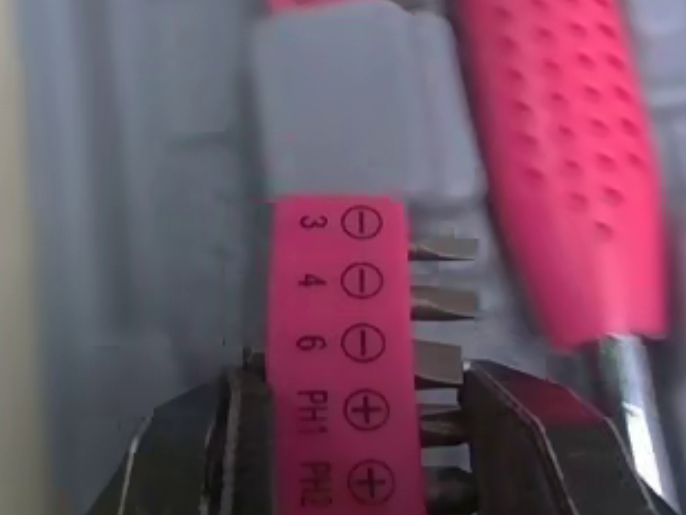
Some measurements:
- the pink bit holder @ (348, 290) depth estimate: 10 centimeters
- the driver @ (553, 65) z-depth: 11 centimeters
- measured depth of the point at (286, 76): 12 centimeters
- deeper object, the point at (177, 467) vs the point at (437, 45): the point at (437, 45)
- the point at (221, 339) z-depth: 11 centimeters
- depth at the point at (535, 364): 11 centimeters
